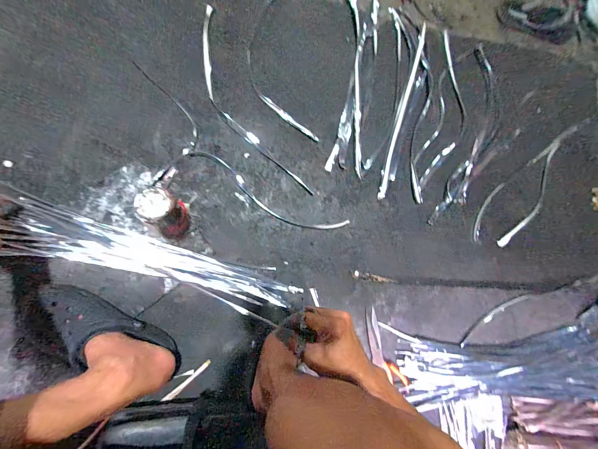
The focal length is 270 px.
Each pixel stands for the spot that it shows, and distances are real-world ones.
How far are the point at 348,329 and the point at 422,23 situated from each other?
2.585ft

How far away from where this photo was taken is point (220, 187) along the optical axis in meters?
0.575

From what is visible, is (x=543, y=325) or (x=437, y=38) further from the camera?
(x=437, y=38)

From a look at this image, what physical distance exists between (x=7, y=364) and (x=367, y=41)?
38.18 inches

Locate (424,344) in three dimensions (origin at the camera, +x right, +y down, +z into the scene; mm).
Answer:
(291, 278, 615)

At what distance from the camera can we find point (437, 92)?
66.7 centimetres

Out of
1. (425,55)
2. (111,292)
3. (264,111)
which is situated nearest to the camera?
(111,292)

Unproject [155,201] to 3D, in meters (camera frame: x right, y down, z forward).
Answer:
(-0.212, -0.034, 0.391)

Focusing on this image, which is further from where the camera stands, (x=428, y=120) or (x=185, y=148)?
(x=428, y=120)

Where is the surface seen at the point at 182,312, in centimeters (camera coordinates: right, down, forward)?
(-23.9, 18.0, 54.3)

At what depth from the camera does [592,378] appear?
2.047ft

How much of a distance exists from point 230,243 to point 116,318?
0.822ft

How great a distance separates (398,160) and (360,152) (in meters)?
0.102

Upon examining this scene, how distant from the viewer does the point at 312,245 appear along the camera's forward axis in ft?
2.003

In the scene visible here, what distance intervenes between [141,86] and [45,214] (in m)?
0.305

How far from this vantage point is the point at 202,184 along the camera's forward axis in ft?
1.858

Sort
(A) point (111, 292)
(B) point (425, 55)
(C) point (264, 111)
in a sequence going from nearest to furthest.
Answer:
1. (A) point (111, 292)
2. (C) point (264, 111)
3. (B) point (425, 55)

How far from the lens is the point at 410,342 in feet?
2.005

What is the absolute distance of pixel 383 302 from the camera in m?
0.608

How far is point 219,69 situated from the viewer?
583 mm

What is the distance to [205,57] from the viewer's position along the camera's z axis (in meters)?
0.575

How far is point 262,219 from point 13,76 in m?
0.565

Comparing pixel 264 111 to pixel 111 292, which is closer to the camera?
pixel 111 292
